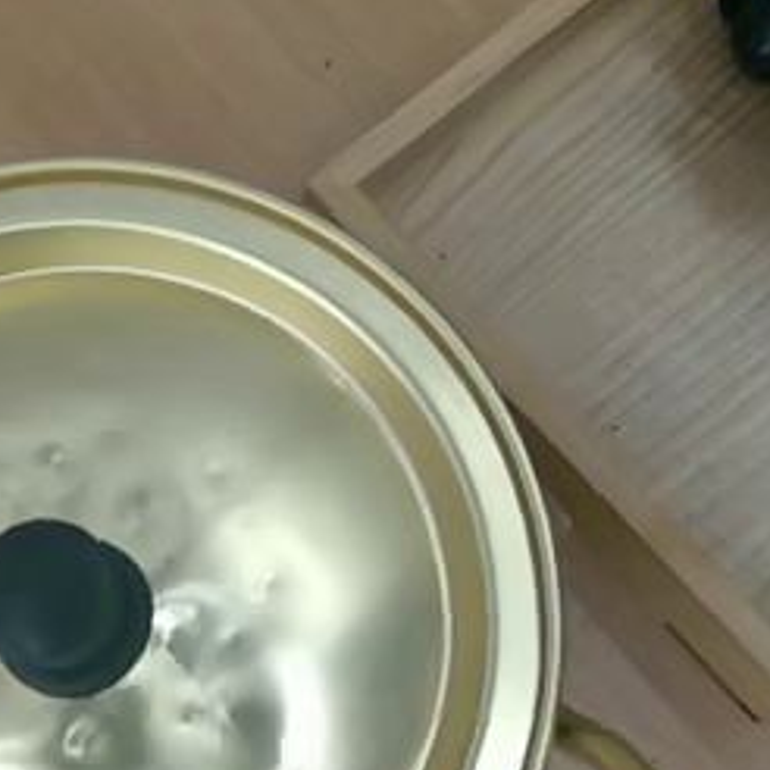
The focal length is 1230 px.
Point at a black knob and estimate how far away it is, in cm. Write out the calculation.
Pixel: (57, 596)
Edges: (2, 662), (115, 549)
Size in the image = sqrt((115 - 2)^2 + (662 - 549)^2) = 160 px
Physical size ≈ 2.5 cm
Distance = focal length * physical size / size in the image = 1230 * 2.5 / 160 = 19.2 cm
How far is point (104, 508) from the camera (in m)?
0.21
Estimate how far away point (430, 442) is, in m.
0.22
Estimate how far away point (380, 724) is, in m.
0.21
